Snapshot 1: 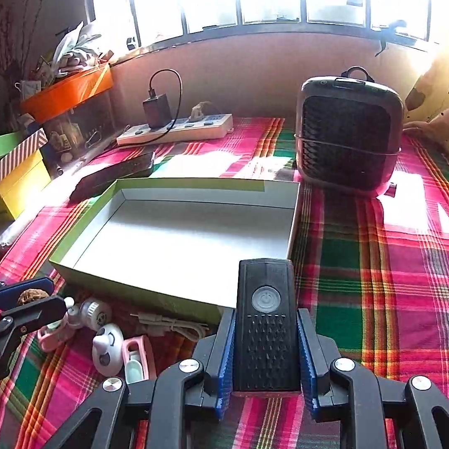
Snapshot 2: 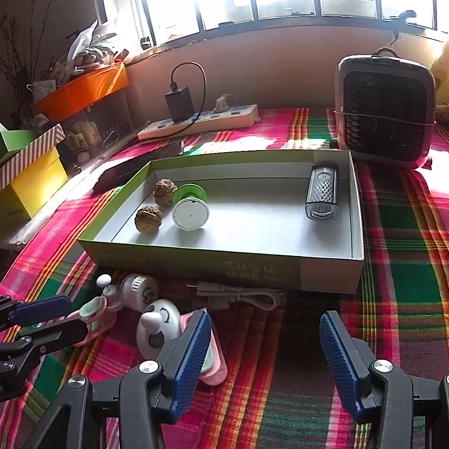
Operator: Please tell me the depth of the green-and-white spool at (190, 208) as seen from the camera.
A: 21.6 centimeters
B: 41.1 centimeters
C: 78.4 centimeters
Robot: A: 21.6 centimeters
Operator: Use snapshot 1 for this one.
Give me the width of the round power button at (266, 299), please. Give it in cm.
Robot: 1.3 centimeters.
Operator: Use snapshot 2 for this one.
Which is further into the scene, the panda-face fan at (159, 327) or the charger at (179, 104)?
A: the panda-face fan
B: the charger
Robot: B: the charger
